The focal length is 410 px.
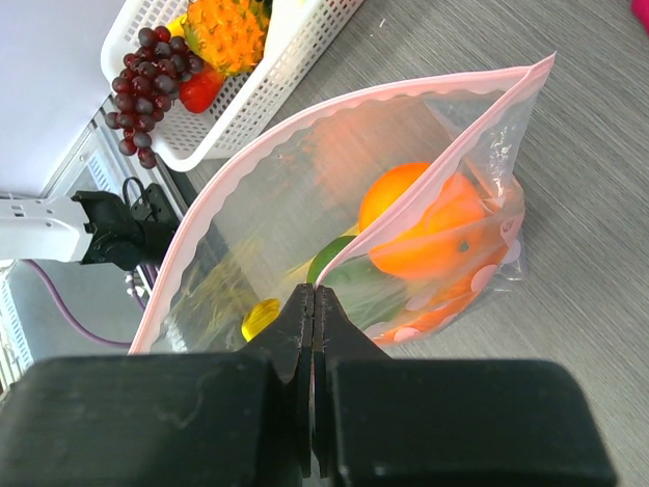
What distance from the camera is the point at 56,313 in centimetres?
73.9

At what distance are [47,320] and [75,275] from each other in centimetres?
11.8

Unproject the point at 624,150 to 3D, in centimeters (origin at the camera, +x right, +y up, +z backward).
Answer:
(26.1, 8.1, -35.1)

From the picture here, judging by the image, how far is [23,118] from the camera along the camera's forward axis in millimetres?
650

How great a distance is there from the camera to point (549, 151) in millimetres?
379

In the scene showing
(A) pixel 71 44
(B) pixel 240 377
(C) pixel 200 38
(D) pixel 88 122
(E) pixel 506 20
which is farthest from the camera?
(D) pixel 88 122

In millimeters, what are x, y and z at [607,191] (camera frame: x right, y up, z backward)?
(250, 46, -355)

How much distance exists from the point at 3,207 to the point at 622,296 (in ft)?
1.954

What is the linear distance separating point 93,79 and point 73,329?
431mm

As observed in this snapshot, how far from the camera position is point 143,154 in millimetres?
484

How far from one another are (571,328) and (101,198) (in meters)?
0.533

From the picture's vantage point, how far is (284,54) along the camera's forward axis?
0.420m

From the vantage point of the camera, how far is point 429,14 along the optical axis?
0.442 metres

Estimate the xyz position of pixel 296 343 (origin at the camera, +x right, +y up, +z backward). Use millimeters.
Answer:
(-6, -22, -90)

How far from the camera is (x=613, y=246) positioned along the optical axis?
35.0 cm

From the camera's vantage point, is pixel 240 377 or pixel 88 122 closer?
pixel 240 377

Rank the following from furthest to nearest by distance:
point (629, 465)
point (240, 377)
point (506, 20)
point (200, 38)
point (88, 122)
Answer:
1. point (88, 122)
2. point (200, 38)
3. point (506, 20)
4. point (629, 465)
5. point (240, 377)

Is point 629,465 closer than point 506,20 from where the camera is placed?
Yes

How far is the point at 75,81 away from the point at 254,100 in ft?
1.302

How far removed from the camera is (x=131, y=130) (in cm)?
47.2

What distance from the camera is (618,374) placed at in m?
0.343

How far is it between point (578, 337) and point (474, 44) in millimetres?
304

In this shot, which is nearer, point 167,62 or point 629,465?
point 629,465
